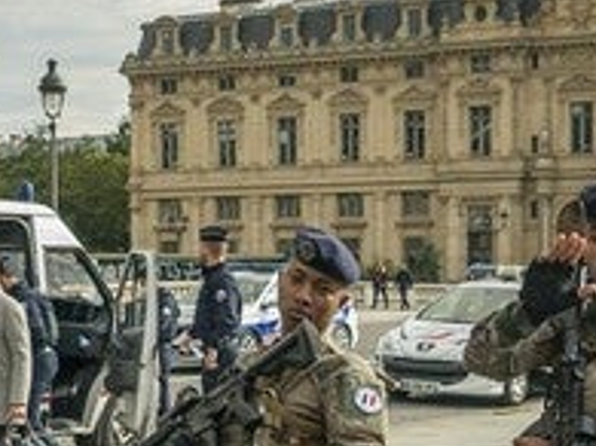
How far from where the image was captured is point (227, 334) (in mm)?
14275

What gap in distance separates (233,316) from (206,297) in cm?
31

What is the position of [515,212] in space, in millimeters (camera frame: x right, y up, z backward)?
(10164, 519, -73540)

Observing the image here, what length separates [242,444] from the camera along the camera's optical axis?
5.24 m

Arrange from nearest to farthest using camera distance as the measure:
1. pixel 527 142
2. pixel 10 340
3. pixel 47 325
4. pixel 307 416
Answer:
pixel 307 416 < pixel 10 340 < pixel 47 325 < pixel 527 142

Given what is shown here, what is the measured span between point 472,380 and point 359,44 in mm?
58670

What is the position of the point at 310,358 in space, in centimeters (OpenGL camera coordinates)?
(4, -45, -519)

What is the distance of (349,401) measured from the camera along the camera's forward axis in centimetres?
509

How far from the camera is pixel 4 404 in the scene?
1039 centimetres

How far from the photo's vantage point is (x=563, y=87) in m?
73.4

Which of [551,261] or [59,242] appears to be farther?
[59,242]

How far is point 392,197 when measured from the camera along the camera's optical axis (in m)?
77.5

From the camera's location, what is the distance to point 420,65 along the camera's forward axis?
76.8 metres

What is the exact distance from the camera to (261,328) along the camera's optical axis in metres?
21.7

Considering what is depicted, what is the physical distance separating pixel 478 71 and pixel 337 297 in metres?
70.3

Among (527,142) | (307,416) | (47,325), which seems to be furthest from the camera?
(527,142)

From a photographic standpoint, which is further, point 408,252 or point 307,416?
point 408,252

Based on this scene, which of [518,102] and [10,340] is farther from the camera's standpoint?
[518,102]

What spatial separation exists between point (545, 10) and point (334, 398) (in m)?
70.3

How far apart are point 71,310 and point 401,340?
22.3 ft

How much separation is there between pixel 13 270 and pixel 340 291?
26.1 ft

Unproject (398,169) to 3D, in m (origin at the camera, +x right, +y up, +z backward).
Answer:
(4.98, 2.67, -77.19)

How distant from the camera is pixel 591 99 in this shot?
239ft
